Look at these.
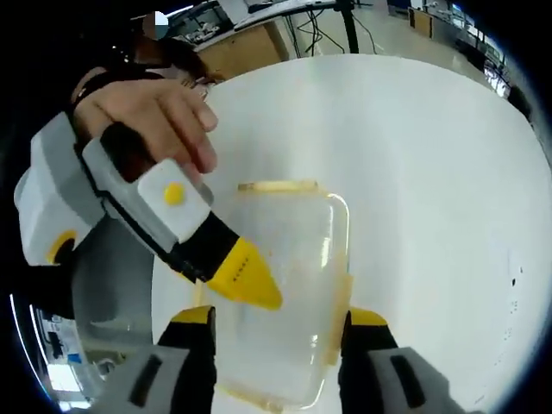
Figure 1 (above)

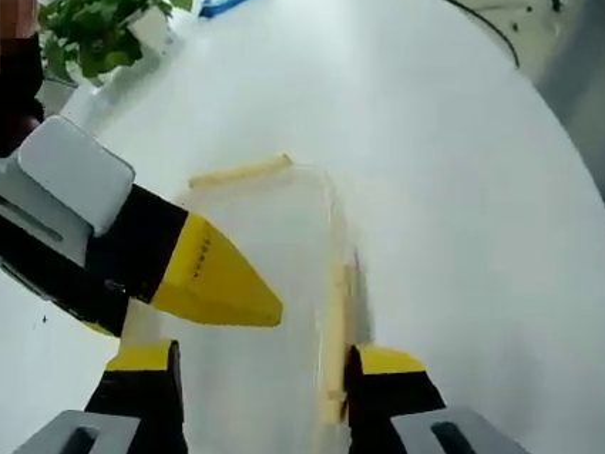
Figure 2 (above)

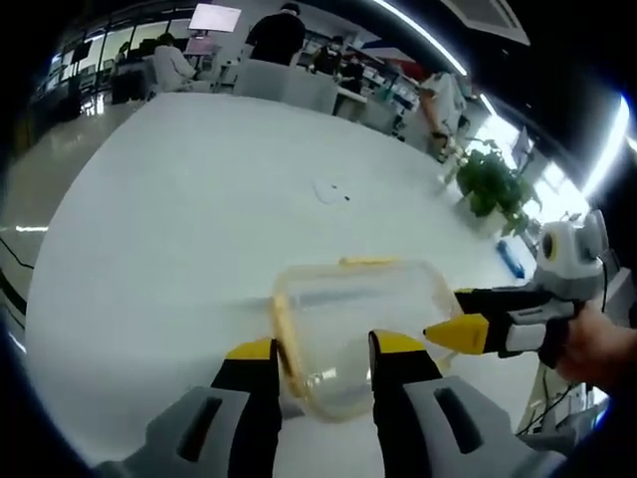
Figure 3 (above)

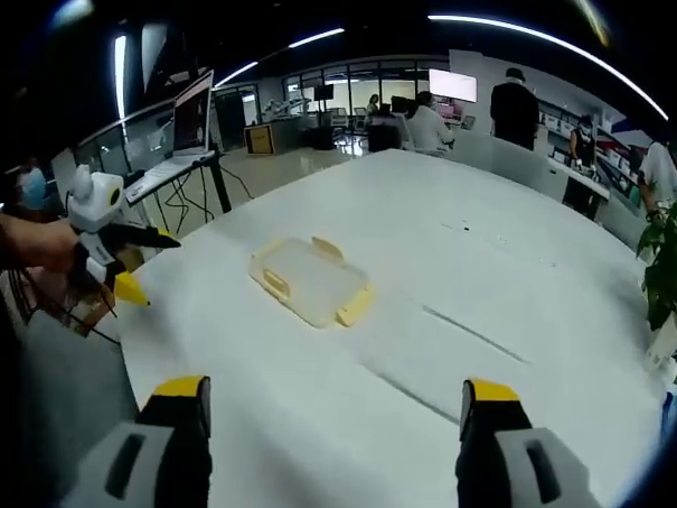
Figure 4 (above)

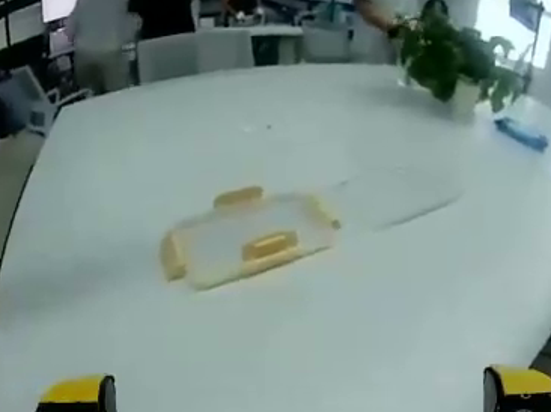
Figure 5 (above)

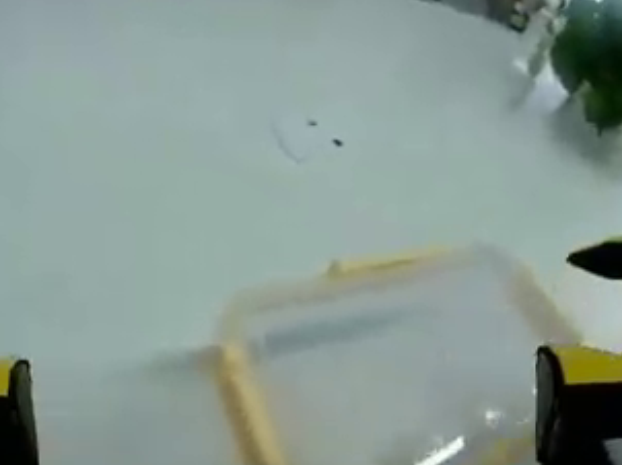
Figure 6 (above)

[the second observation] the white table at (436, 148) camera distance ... 20.5 cm
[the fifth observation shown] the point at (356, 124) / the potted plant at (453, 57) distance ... 35.2 cm
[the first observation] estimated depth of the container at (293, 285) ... 17.7 cm
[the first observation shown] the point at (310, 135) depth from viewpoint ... 21.7 cm
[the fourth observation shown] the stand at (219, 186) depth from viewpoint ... 75.9 cm
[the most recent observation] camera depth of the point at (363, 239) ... 32.0 cm
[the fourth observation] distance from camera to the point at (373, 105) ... 407.9 cm
